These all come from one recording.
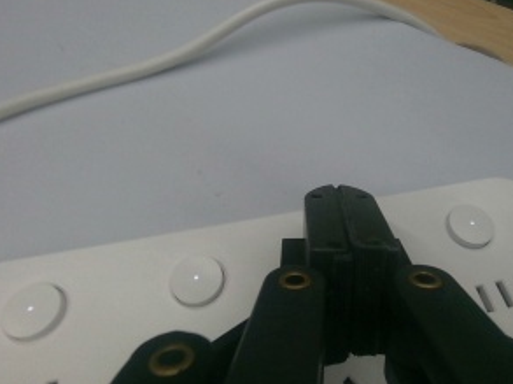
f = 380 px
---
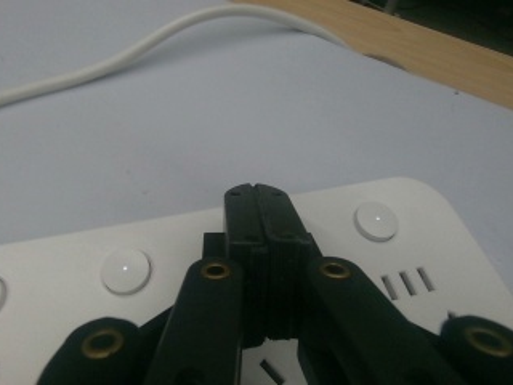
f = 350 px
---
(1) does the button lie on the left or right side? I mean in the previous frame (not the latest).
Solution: right
